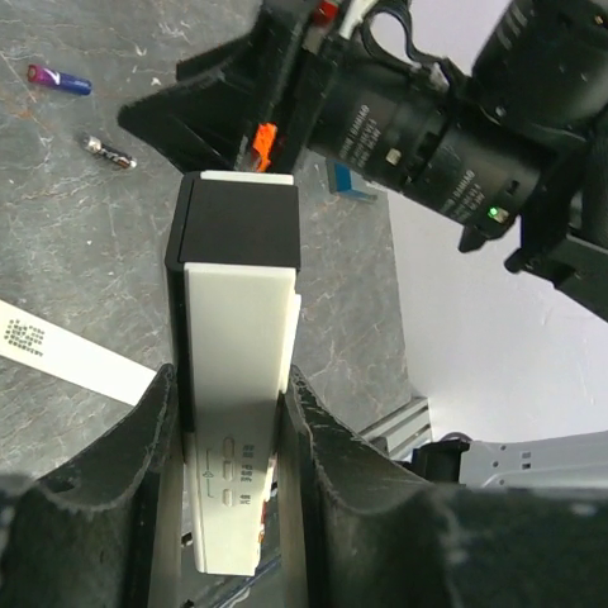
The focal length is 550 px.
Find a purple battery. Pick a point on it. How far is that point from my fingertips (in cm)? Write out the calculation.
Where the fingertips would meet: pixel (233, 376), depth ≈ 14.9 cm
Purple battery: pixel (60, 81), depth ≈ 34.5 cm
Forward = object depth - fingertip depth = 34.5 - 14.9 = 19.6 cm
Right of the fingertips ≈ -11.3 cm
Down from the fingertips ≈ -16.1 cm
Straight-line distance = √(forward² + right² + down²) = √(19.6² + (-11.3)² + (-16.1)²) = 27.8 cm
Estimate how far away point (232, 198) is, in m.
0.104
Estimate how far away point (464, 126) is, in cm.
23.9
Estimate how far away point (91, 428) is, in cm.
34.9
